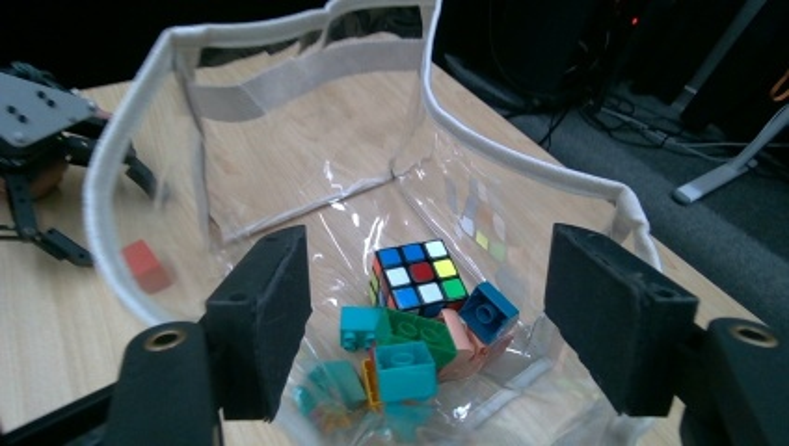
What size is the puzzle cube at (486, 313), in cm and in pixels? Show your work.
Physical span ≈ 3.5 cm
Edges: (468, 295), (505, 332)
Apparent span = √((505 − 468)² + (332 − 295)²) = 52 px
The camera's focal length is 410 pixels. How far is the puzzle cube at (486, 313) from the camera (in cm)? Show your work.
Depth = focal length × physical span / apparent span = 410 × 3.5 / 52 = 27.6 cm
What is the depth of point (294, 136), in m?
0.474
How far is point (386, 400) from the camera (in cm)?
21.9
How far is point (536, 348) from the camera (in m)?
0.334
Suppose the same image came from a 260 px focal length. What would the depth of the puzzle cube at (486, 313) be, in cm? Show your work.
Depth = focal length × physical span / apparent span = 260 × 3.5 / 52 = 17.5 cm
